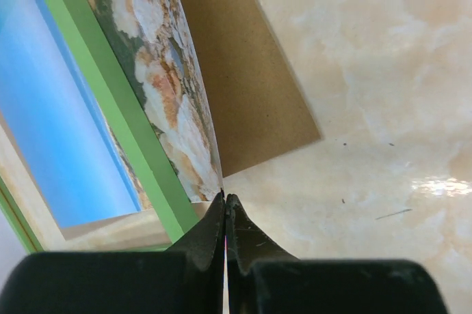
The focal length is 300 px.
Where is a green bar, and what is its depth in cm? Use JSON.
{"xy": [74, 16], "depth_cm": 20.8}
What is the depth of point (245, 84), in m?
0.188
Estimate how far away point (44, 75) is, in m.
0.294
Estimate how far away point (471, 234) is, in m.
0.151
